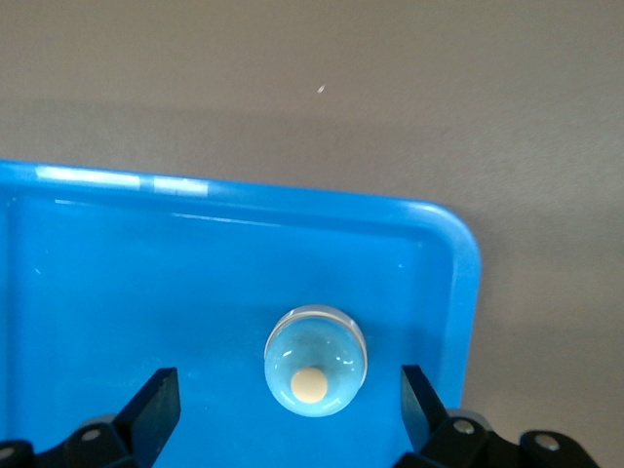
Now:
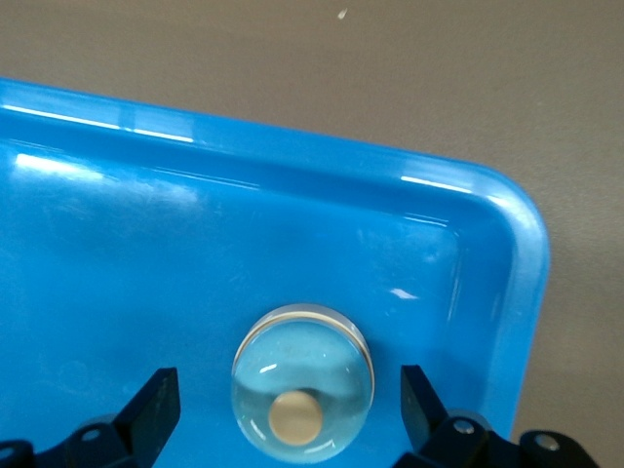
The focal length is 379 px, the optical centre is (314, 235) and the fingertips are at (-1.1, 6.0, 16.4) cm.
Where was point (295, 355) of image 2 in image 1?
[306, 343]
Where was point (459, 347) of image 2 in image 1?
[424, 324]
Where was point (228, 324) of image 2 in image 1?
[259, 322]
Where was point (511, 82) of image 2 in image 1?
[453, 127]
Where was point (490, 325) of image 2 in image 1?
[442, 310]
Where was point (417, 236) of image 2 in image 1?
[388, 248]
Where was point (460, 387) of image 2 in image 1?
[427, 351]
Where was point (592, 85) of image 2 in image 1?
[514, 124]
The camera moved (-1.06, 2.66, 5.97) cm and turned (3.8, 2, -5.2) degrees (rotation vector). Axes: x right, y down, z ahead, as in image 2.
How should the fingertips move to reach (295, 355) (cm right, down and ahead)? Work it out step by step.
Match in image 1: (306, 343)
Lens distortion: small
Without the rotation = (306, 343) rotated by (-3.8, -2, 5.2) degrees = (281, 369)
Disparity in x = 281 − 295 = -14 px
Pixels from centre = 281 − 314 = -33 px
Depth = (focal length × move right − pixels from centre × move ahead) / disparity = (379 × (-1.06) − (-33) × 5.97) / (-14) = (-401.74 − (-197.01)) / (-14) = -204.73 / (-14) = 14.6 cm
Right of the camera = (x − centre x) × depth / focal length = (295 − 314) × 14.6 / 379 = -0.7 cm
Down from the camera = (y − centre y) × depth / focal length = (355 − 235) × 14.6 / 379 = 4.6 cm
From the fingertips = (right, down, depth) − fingertips = (-0.7, 4.6, 14.6) − (-1.1, 6.0, 16.4) = (0.4, -1.4, -1.8) cm
Would closing now pinch that exact spot? maybe
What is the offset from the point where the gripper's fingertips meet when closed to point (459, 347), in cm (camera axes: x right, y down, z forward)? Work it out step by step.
Match in image 1: (424, 324)
Lens distortion: small
Without the rotation = (424, 324) rotated by (-3.8, -2, 5.2) degrees = (402, 359)
Disparity in x = 402 − 459 = -57 px
Pixels from centre = 402 − 314 = 88 px
Depth = (focal length × move right − pixels from centre × move ahead) / disparity = (379 × (-1.06) − 88 × 5.97) / (-57) = (-401.74 − 525.36) / (-57) = -927.1 / (-57) = 16.3 cm
Right of the camera = (x − centre x) × depth / focal length = (459 − 314) × 16.3 / 379 = 6.2 cm
Down from the camera = (y − centre y) × depth / focal length = (347 − 235) × 16.3 / 379 = 4.8 cm
From the fingertips = (right, down, depth) − fingertips = (6.2, 4.8, 16.3) − (-1.1, 6.0, 16.4) = (7.3, -1.2, -0.1) cm
Would closing now pinch that exact spot? no
